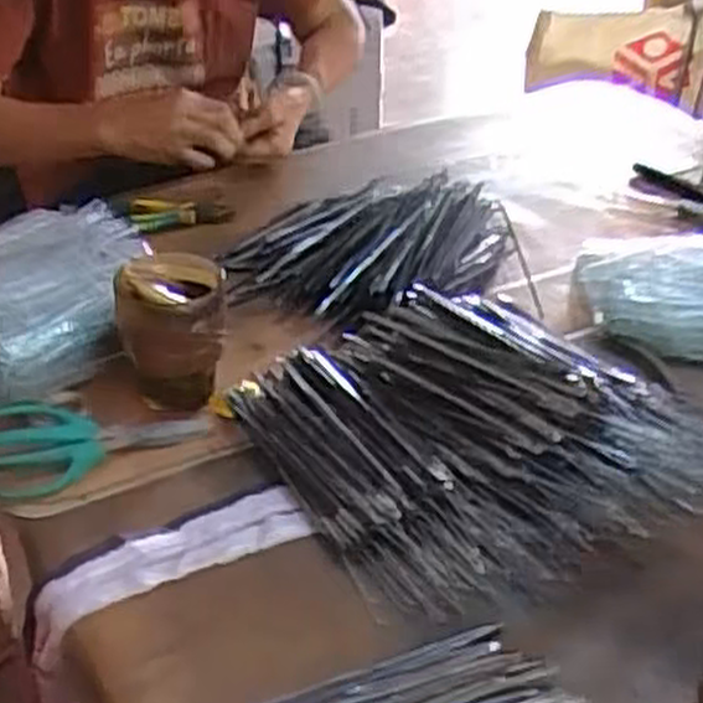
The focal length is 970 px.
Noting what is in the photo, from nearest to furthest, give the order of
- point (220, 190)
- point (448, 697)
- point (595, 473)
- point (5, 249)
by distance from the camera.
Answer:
1. point (448, 697)
2. point (595, 473)
3. point (5, 249)
4. point (220, 190)

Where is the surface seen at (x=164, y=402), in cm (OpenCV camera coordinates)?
(-15.4, 4.2, 78.7)

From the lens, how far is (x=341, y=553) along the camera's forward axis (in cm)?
64.4

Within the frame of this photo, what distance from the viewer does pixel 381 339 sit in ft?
2.592

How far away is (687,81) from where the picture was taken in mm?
1682

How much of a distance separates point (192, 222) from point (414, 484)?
1.639ft

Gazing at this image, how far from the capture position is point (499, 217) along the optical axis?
1.043m

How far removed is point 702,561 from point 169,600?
13.68 inches

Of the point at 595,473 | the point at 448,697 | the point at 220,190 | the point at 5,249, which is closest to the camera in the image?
the point at 448,697

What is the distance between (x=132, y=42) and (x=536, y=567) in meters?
0.813

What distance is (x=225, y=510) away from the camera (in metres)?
0.673

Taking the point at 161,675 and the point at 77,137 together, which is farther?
the point at 77,137

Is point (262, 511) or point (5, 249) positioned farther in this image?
point (5, 249)

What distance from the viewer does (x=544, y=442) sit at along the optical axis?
67.9 cm

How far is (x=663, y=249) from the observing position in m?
0.944

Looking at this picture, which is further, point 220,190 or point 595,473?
point 220,190

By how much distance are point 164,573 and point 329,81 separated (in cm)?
77.2

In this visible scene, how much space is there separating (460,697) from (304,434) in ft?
0.787

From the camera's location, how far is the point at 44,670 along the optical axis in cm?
61.8

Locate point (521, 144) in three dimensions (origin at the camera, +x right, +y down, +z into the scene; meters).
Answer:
(0.203, -0.253, 1.293)

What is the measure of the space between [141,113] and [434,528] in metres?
0.612

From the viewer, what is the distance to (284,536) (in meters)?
0.663

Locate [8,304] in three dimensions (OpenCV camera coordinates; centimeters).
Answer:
(-28.0, -3.9, 76.8)
